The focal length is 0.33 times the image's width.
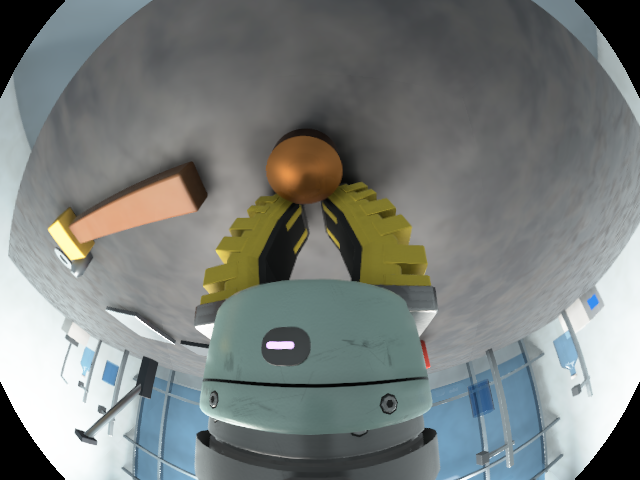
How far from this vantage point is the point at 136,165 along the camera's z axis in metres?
0.096

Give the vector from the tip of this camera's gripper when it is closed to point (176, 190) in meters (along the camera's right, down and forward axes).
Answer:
(-0.075, -0.016, -0.024)

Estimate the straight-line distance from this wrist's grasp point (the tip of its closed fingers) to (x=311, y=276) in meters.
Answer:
0.071

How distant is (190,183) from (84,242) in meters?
0.191

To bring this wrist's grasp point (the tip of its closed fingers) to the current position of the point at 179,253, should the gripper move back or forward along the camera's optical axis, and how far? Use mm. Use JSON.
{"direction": "forward", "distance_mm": 37}

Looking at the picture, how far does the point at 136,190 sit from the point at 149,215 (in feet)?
0.063

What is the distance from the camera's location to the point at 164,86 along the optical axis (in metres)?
0.068

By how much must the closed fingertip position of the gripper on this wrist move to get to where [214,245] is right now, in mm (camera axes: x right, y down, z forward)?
(-78, 15, 31)

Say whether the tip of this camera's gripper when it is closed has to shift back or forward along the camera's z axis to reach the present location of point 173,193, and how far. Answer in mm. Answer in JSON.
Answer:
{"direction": "back", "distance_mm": 23}

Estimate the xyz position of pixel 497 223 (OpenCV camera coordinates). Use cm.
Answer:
(15.2, -1.4, 13.6)

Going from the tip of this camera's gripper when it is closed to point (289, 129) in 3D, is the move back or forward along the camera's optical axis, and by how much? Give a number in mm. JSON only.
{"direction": "back", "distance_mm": 24}

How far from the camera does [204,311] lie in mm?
61

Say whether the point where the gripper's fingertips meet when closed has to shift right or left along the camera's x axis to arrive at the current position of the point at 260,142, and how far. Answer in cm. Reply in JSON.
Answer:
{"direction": "left", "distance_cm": 2.8}

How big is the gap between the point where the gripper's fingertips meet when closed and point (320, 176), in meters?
0.033

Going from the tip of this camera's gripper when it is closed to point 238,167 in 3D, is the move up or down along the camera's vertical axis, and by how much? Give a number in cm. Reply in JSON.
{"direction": "up", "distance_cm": 3.0}

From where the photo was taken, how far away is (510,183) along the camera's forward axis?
0.356 ft

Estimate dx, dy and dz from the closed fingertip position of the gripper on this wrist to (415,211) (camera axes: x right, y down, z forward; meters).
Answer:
(0.066, -0.008, 0.012)

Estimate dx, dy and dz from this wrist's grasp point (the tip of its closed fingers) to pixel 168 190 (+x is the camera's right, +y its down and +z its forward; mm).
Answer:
(-81, -17, -24)

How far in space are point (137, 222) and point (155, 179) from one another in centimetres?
4.1

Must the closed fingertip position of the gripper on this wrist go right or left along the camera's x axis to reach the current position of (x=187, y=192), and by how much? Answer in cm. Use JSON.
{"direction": "left", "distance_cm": 6.8}
